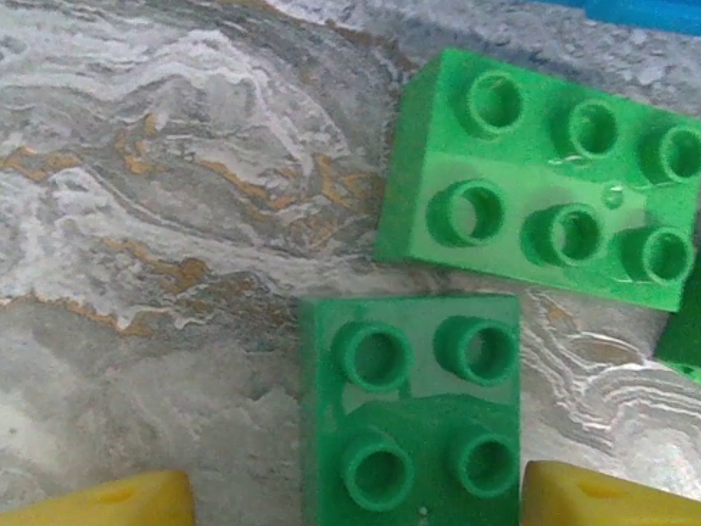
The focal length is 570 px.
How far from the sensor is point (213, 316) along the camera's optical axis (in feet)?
0.31

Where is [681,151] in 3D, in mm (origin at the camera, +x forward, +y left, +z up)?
(91, -53, 18)

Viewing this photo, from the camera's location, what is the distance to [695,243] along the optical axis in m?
0.12

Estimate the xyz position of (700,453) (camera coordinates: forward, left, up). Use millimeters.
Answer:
(115, -73, -39)

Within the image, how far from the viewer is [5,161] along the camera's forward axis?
0.284 ft

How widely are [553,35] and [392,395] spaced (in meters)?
0.08

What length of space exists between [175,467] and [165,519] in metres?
0.01

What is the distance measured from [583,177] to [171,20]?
0.07 metres

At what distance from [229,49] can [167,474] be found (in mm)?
69

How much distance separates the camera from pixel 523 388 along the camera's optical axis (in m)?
0.11

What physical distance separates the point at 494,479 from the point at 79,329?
6.8 cm

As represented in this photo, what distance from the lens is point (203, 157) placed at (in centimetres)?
9.3

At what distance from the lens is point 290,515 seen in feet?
0.31

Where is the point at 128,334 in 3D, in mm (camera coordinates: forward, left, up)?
(90, 36, -12)

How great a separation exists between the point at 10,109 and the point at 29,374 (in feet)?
0.14

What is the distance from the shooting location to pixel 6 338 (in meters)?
0.09

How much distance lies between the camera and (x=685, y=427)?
4.50 inches

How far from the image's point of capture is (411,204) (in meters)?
0.08
